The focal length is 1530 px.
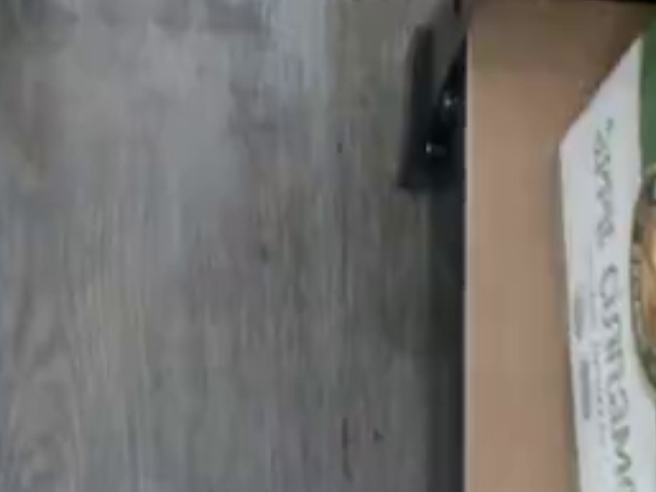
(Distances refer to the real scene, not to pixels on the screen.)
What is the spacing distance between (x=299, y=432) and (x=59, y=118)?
12.5 cm

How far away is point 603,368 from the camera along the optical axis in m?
0.359

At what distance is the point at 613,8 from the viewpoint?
43.3cm

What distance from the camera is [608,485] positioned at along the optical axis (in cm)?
35.2

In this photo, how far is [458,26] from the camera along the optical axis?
16.34 inches

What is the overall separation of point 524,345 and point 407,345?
85 millimetres

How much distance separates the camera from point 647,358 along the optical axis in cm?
32.6

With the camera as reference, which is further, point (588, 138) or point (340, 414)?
point (340, 414)

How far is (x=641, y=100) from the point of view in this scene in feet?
1.107

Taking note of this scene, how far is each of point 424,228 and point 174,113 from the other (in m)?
0.088

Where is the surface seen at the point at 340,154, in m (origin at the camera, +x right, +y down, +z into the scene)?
(0.004, -0.030, 0.502)

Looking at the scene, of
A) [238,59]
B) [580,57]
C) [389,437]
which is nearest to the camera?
[580,57]

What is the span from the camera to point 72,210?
1.601 ft

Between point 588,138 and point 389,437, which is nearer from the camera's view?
point 588,138

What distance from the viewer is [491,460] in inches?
15.42

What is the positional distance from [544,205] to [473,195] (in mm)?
20

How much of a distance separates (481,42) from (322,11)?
0.336 ft

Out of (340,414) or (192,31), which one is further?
(192,31)

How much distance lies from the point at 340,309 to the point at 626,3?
0.129 metres

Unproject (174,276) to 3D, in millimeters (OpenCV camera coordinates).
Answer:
(-47, 10, 483)

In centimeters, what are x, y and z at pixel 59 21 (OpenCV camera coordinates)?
(-8.5, -7.1, 50.9)

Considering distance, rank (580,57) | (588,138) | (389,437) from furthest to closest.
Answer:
(389,437)
(580,57)
(588,138)

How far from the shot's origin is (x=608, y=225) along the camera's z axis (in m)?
0.357
